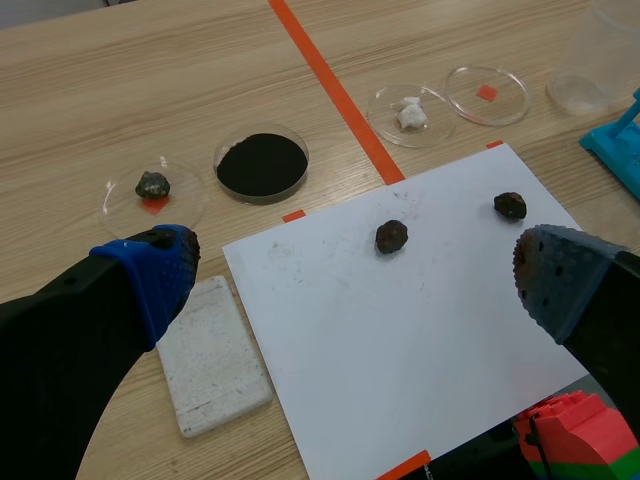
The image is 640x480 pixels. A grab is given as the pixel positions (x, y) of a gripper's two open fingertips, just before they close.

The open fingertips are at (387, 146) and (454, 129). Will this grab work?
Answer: No

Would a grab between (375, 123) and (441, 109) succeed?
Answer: Yes

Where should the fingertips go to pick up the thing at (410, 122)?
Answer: [[383, 119], [434, 115]]

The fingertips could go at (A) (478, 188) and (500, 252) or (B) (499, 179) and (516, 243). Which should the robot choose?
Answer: B

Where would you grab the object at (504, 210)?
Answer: [[482, 194], [533, 226]]

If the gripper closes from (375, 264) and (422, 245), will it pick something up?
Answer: No

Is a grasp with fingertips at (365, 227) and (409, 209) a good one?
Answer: No

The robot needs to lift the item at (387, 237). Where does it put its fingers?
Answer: [[364, 230], [417, 249]]

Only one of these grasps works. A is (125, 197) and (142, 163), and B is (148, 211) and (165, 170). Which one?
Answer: B

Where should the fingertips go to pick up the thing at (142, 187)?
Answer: [[148, 209], [162, 171]]

